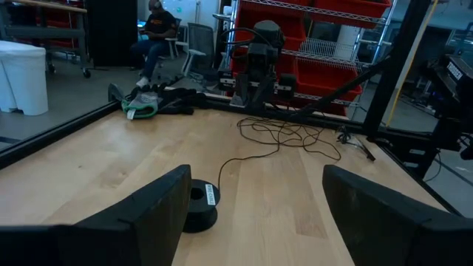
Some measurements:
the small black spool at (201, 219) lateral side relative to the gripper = left
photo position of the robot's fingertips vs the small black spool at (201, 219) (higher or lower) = higher
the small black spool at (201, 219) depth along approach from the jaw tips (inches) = 6
